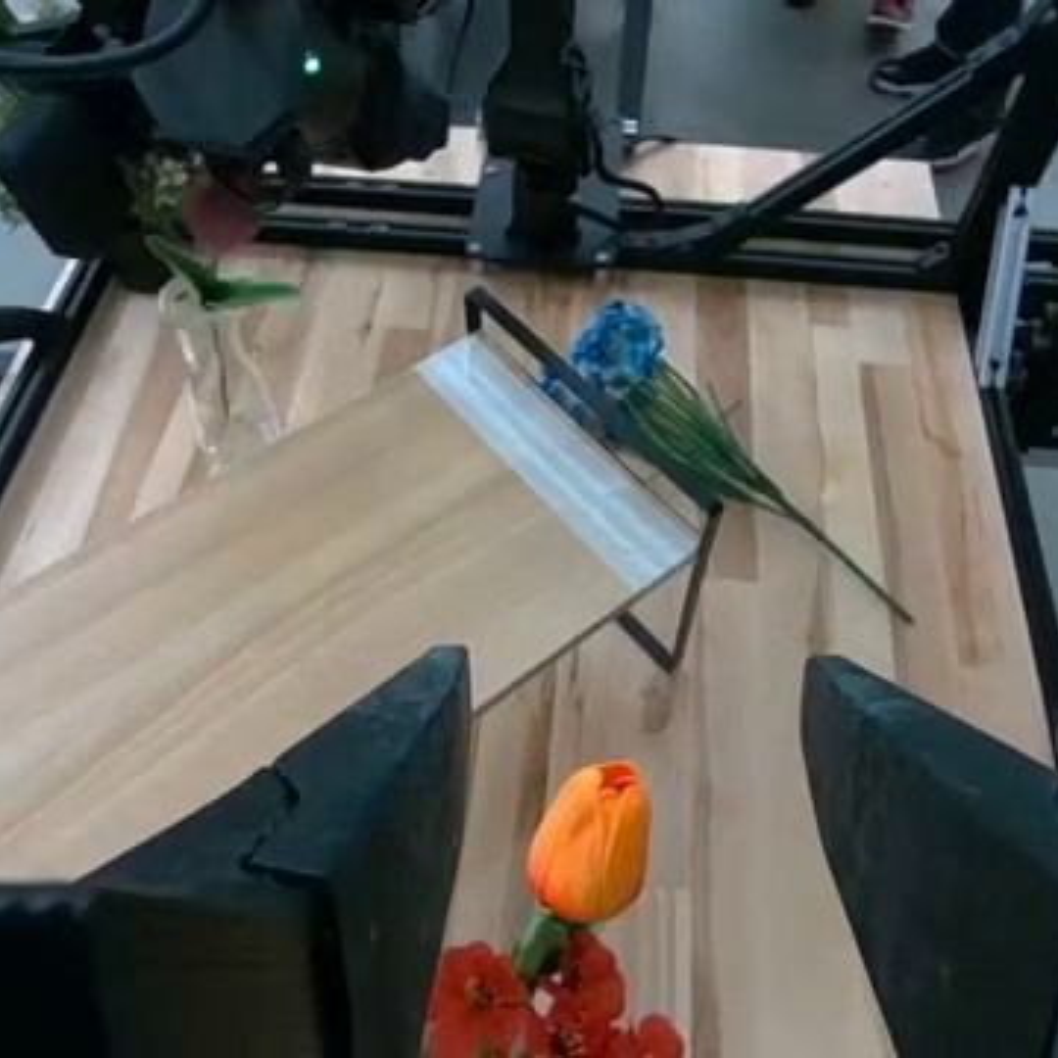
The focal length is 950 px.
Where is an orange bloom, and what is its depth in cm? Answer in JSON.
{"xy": [589, 856], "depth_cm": 25.7}
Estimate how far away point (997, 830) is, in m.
0.068
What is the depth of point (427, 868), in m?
0.083
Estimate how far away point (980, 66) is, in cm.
65.8
